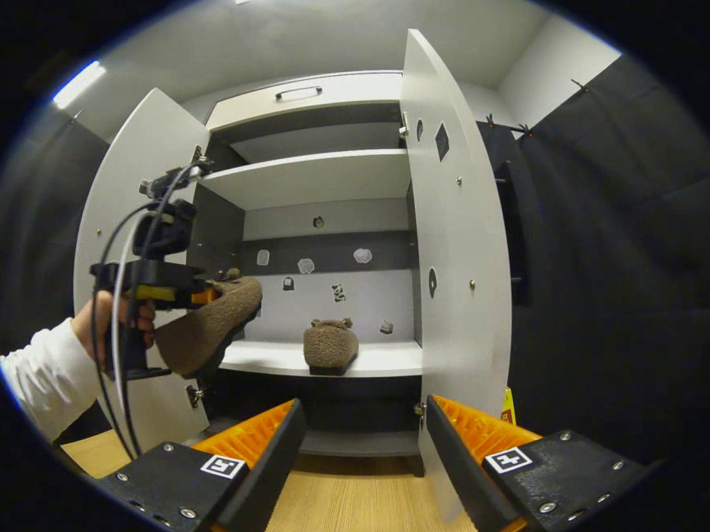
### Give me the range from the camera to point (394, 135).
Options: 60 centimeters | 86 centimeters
60 centimeters

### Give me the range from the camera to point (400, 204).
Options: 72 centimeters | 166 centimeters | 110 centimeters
72 centimeters

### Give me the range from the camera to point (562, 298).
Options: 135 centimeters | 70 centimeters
70 centimeters

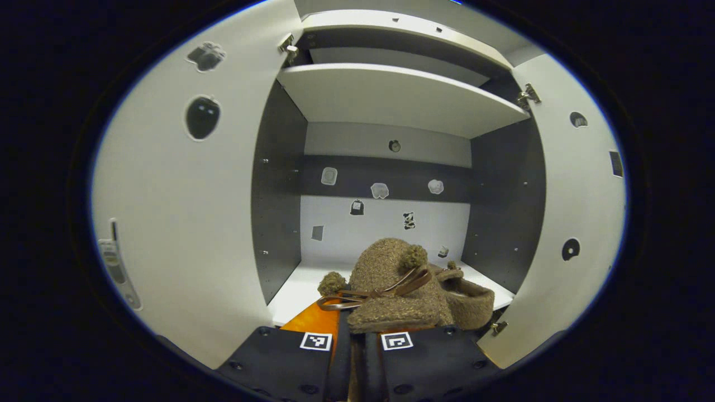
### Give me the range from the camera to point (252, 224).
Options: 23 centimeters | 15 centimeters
23 centimeters

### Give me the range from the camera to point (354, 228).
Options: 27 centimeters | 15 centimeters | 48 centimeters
48 centimeters

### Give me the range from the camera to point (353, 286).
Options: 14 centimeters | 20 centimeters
14 centimeters

